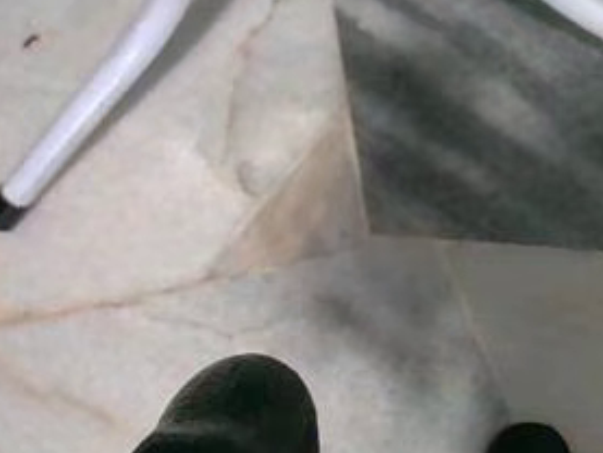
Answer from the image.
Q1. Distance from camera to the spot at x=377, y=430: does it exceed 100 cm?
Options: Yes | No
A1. No

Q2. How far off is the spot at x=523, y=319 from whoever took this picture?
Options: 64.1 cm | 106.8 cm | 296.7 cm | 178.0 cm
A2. 64.1 cm

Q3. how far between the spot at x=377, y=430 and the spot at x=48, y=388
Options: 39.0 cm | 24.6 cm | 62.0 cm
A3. 24.6 cm

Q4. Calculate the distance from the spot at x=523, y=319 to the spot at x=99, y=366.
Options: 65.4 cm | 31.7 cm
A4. 31.7 cm

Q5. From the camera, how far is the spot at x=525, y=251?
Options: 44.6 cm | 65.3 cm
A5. 65.3 cm

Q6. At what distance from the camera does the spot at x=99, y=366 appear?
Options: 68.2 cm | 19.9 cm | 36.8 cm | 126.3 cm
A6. 68.2 cm

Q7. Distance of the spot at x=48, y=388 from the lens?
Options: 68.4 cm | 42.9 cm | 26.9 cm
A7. 68.4 cm

